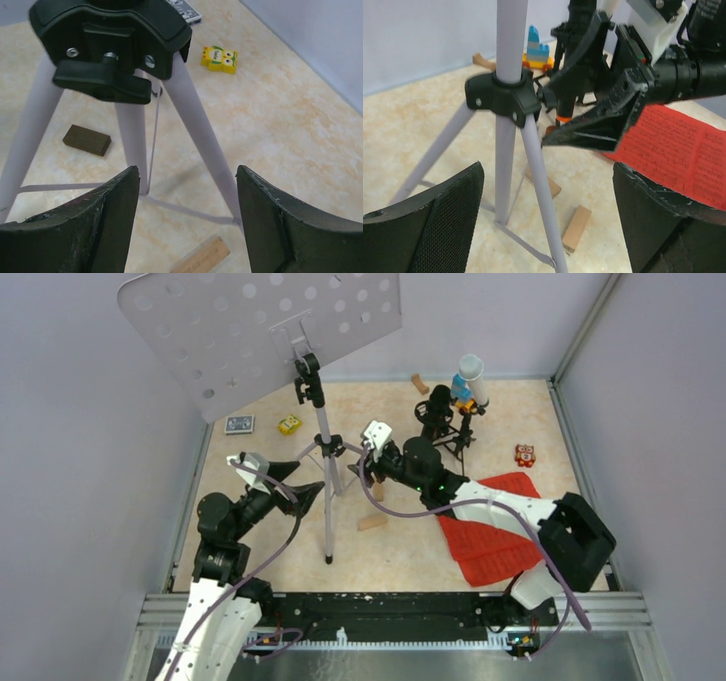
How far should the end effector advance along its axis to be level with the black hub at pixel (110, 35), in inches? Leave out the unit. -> 0.2
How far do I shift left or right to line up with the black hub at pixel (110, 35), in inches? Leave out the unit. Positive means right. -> -1.1
